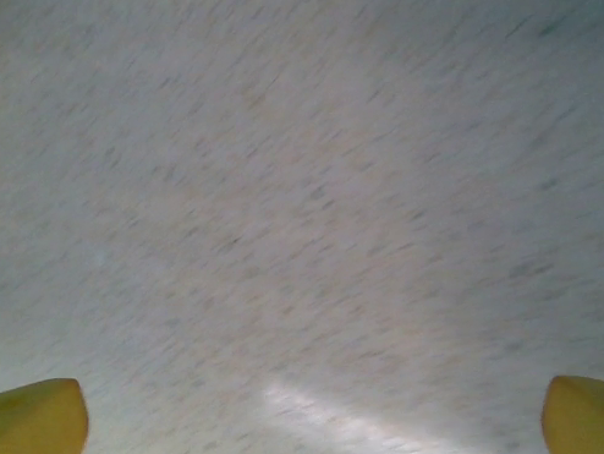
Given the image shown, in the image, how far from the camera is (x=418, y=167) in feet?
0.70

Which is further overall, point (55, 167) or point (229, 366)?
point (55, 167)

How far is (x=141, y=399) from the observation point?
30.4 centimetres

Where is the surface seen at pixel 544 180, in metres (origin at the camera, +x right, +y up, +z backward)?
(0.096, 0.018, -0.188)

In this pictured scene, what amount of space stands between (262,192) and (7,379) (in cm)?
28.0

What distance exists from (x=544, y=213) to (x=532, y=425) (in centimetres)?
8.7

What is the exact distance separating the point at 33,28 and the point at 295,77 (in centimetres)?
22.6

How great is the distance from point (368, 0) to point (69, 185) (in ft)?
0.77

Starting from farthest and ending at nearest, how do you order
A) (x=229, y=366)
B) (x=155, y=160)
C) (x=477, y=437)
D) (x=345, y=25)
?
(x=155, y=160), (x=229, y=366), (x=345, y=25), (x=477, y=437)

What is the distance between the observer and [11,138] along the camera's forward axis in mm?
360

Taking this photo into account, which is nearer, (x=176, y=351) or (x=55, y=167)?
(x=176, y=351)

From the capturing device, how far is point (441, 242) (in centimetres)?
20.9

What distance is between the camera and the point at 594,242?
7.11 inches

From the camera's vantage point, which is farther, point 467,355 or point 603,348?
point 467,355

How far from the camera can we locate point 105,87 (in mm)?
308

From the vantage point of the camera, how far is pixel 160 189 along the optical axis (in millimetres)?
288

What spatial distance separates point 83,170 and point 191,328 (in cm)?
13.3

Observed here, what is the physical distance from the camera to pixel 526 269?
0.19 metres

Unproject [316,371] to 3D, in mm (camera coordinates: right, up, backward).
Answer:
(7, -73, -242)

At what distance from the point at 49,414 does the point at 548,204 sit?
181 millimetres

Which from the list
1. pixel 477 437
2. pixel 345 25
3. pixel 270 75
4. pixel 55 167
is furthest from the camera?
pixel 55 167

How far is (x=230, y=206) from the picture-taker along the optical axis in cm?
26.3

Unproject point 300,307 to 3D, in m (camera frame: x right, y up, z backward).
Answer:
(-0.001, -0.041, -0.245)
